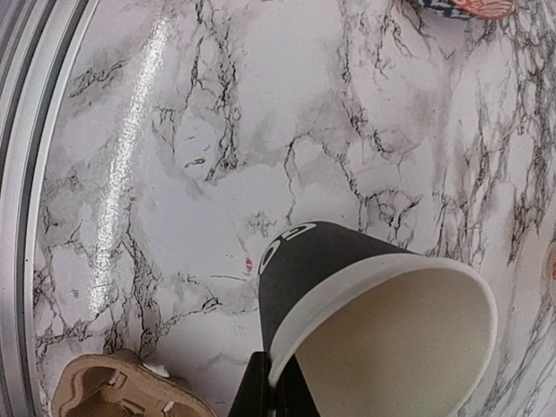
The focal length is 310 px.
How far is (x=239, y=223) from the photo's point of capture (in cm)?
18.5

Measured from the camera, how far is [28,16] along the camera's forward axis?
142 millimetres

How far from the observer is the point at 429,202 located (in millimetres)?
208

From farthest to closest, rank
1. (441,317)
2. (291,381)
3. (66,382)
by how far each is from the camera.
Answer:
1. (66,382)
2. (441,317)
3. (291,381)

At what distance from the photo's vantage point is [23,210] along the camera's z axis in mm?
160

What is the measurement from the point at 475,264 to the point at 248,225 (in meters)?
0.194

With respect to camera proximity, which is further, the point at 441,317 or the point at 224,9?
the point at 224,9

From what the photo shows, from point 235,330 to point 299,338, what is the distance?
12.8 cm

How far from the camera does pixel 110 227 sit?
17.1 centimetres

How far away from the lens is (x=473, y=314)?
0.329ft

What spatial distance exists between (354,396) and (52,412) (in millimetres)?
191

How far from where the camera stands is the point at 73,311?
0.172 metres

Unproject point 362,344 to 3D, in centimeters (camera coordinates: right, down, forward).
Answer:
(4.0, 6.3, 13.1)

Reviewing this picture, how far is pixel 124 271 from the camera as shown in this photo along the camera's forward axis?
176mm

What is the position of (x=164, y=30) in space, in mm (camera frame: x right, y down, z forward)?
(-71, -112, 164)

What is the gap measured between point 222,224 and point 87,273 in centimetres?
9.7

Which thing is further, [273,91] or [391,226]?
[391,226]
